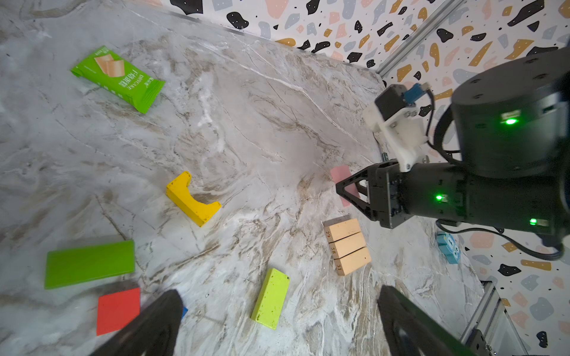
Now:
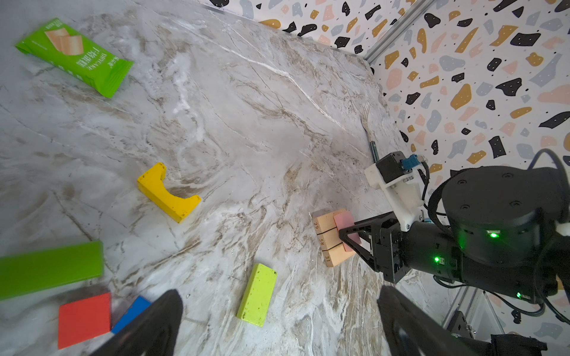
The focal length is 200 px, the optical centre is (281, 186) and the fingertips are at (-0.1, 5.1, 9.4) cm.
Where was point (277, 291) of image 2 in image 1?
[289, 296]
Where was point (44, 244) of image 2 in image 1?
[87, 241]
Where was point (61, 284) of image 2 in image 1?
[99, 278]
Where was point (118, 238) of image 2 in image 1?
[147, 238]
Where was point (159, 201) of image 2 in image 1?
[185, 206]
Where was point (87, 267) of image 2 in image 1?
[121, 263]
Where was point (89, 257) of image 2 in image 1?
[123, 254]
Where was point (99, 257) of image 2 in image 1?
[131, 255]
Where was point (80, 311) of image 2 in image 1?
[115, 302]
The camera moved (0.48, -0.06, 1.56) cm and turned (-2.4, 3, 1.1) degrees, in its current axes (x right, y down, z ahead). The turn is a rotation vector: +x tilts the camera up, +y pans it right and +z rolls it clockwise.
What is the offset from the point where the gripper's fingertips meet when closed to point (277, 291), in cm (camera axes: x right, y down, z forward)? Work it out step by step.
Match in image 1: (289, 296)
Lens distortion: small
With the camera's turn undone = (289, 296) rotated by (2.4, -3, -1.1) degrees = (280, 285)
Shift in y = 285 - 291 = -6 px, too small to triangulate
Depth ≈ 27.0 cm
Right of the camera ≈ -0.6 cm
Down from the camera ≈ 13.1 cm
Offset = (right, down, depth) - fingertips = (-0.6, 13.1, 27.0) - (-0.1, 5.1, 9.4) = (-0.5, 8.0, 17.6) cm
Between the fingers? no
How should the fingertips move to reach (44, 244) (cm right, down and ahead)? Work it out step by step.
Match in image 1: (87, 241)
Lens distortion: small
With the camera's turn undone = (87, 241) rotated by (2.4, -3, -1.1) degrees = (69, 239)
Shift in x = 69 - 44 = 25 px
Pixels from centre = 69 - 281 = -212 px
Depth = (focal length · move right - pixels from centre · move ahead) / shift = (200 · 0.48 - (-212) · 1.56) / 25 = (96 - (-330.72)) / 25 = 426.72 / 25 = 17.1 cm
Right of the camera ≈ -20.3 cm
Down from the camera ≈ 4.5 cm
Offset = (right, down, depth) - fingertips = (-20.3, 4.5, 17.1) - (-0.1, 5.1, 9.4) = (-20.2, -0.6, 7.7) cm
Between the fingers? no
